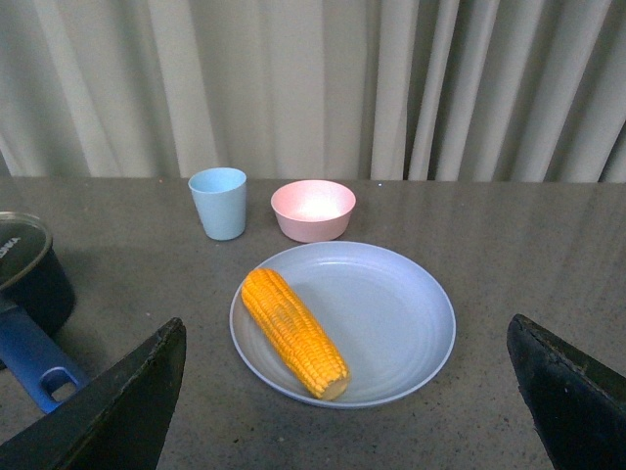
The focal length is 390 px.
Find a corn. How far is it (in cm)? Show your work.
Pixel: (298, 338)
Edge pixels: (275, 348), (315, 319)
Size in pixels = √((315 - 275)² + (348 - 319)²) = 49 px
Actual size ≈ 4.4 cm
Depth = focal length × actual size / size in pixels = 390 × 4.4 / 49 = 35.0 cm
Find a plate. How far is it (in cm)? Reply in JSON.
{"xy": [385, 312], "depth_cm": 42.5}
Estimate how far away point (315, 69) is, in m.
0.588
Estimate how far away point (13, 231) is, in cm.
43.3
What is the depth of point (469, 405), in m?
0.336
